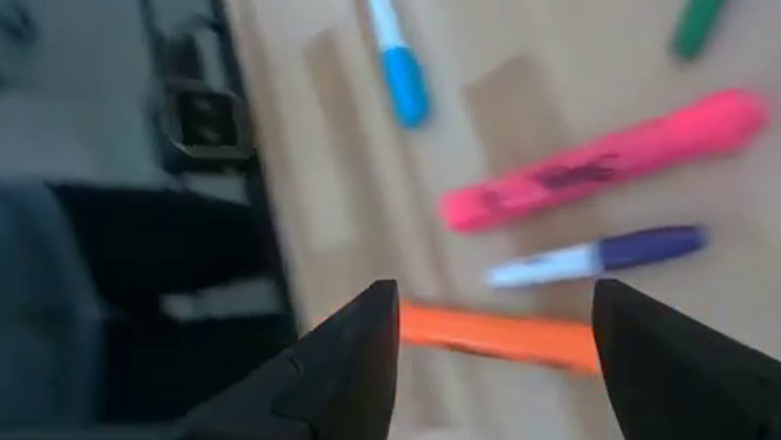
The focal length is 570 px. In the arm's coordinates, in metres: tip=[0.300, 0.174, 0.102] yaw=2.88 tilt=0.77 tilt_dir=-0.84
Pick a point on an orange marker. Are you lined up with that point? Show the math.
Orange marker: at (554, 344)
Going straight down, the gripper lands at: (675, 266)
Offset right in the image ~ -0.039 m
Offset up in the image ~ -0.029 m
Image right, in the arm's axes = (cos(yaw), sin(yaw)) = (cos(2.88), sin(2.88)) = (-0.966, 0.259)
Image up, in the arm's axes = (-sin(yaw), cos(yaw)) = (-0.259, -0.966)
Move = offset right * image right + offset up * image up = -0.039 * (-0.966, 0.259) + (-0.029) * (-0.259, -0.966) = (0.045, 0.018) m
Goal = tip + move = (0.300, 0.174) + (0.045, 0.018) = (0.345, 0.192) m
Distance to move = sqrt(0.045**2 + 0.018**2) = 0.048 m
Lined up (within 0.02 m)? 0.048 >= 0.02, so no
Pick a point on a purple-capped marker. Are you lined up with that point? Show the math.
Purple-capped marker: at (660, 243)
Going straight down, the gripper lands at: (675, 266)
Offset right in the image ~ -0.002 m
Offset up in the image ~ 0.008 m
Image right, in the arm's axes = (cos(yaw), sin(yaw)) = (cos(2.88), sin(2.88)) = (-0.966, 0.259)
Image up, in the arm's axes = (-sin(yaw), cos(yaw)) = (-0.259, -0.966)
Move = offset right * image right + offset up * image up = -0.002 * (-0.966, 0.259) + 0.008 * (-0.259, -0.966) = (0.000, -0.008) m
Goal = tip + move = (0.300, 0.174) + (0.000, -0.008) = (0.300, 0.166) m
Distance to move = sqrt(0.000**2 + (-0.008)**2) = 0.008 m
Lined up (within 0.02 m)? 0.008 < 0.02, so yes
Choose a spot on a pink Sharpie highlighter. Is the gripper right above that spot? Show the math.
Pink Sharpie highlighter: at (711, 127)
Going straight down, the gripper lands at: (675, 266)
Offset right in the image ~ 0.015 m
Offset up in the image ~ 0.044 m
Image right, in the arm's axes = (cos(yaw), sin(yaw)) = (cos(2.88), sin(2.88)) = (-0.966, 0.259)
Image up, in the arm's axes = (-sin(yaw), cos(yaw)) = (-0.259, -0.966)
Move = offset right * image right + offset up * image up = 0.015 * (-0.966, 0.259) + 0.044 * (-0.259, -0.966) = (-0.026, -0.039) m
Goal = tip + move = (0.300, 0.174) + (-0.026, -0.039) = (0.274, 0.135) m
Distance to move = sqrt((-0.026)**2 + (-0.039)**2) = 0.047 m
Lined up (within 0.02 m)? 0.047 >= 0.02, so no
